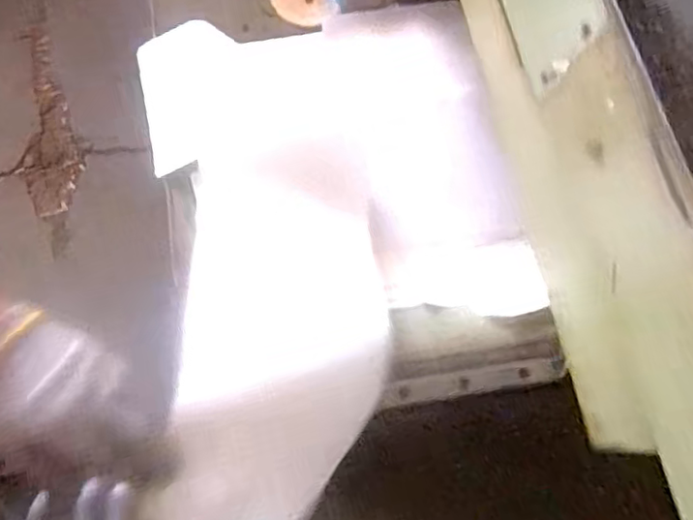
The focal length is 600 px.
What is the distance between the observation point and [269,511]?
1.660ft

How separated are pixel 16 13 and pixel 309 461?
4.321 feet

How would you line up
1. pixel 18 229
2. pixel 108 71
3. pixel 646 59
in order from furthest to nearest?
pixel 108 71
pixel 18 229
pixel 646 59

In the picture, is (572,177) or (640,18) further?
(572,177)

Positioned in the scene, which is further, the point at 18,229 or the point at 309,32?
the point at 18,229

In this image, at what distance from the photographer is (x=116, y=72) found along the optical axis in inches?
52.18

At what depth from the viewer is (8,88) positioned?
4.193ft

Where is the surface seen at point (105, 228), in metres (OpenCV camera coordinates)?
(-0.514, -0.068, 1.228)

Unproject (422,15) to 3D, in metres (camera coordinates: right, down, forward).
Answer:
(0.109, -0.356, 0.856)

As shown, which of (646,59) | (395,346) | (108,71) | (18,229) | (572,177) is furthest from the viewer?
(108,71)

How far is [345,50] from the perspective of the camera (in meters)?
0.843

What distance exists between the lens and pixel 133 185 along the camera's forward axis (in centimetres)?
125.6

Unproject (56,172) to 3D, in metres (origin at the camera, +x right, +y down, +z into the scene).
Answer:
(-0.638, -0.190, 1.240)

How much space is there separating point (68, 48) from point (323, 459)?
3.926ft

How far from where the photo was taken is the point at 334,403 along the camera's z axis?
23.39 inches

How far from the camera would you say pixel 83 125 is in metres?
1.284

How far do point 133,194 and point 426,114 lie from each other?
0.700m

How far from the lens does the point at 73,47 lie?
1319 mm

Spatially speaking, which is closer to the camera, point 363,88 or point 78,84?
point 363,88

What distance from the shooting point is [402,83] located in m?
0.851

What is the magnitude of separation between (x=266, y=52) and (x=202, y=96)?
0.369ft

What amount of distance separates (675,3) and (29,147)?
123.9cm

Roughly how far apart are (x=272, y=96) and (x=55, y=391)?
58.5 cm
